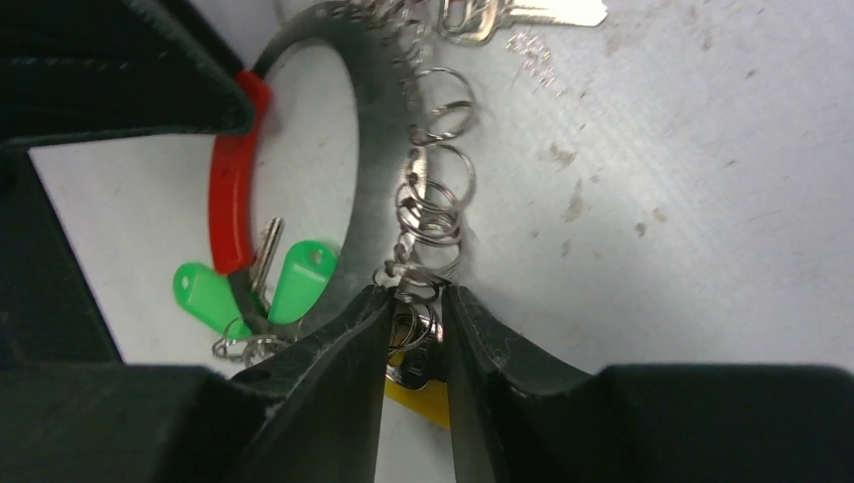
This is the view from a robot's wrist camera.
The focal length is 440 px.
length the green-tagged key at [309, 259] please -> 3.3 centimeters.
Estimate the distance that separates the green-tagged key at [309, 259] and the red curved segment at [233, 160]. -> 5.2 centimeters.
